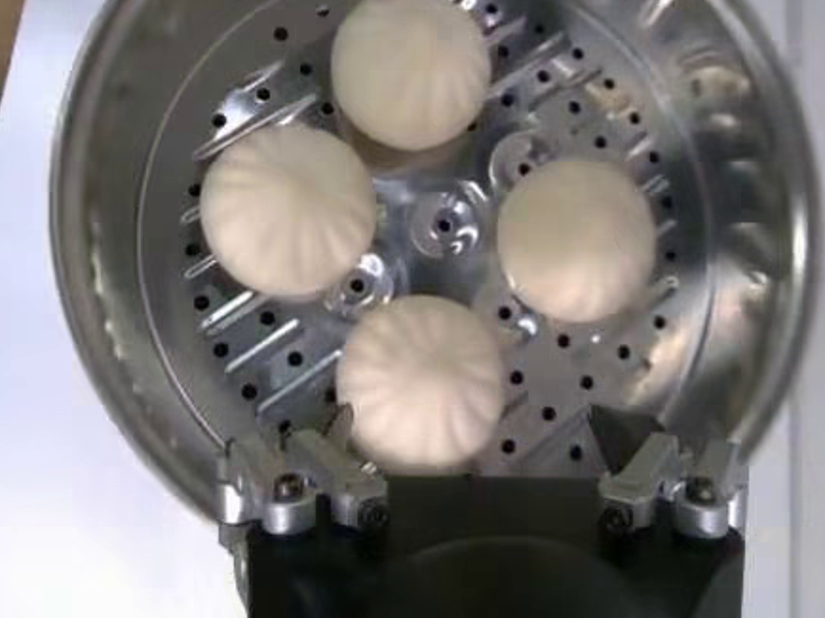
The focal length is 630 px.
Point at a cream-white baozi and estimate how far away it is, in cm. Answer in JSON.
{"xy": [409, 50], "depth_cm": 26.8}
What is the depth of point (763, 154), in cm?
26.7
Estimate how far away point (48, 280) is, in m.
0.417
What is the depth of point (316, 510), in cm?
15.1
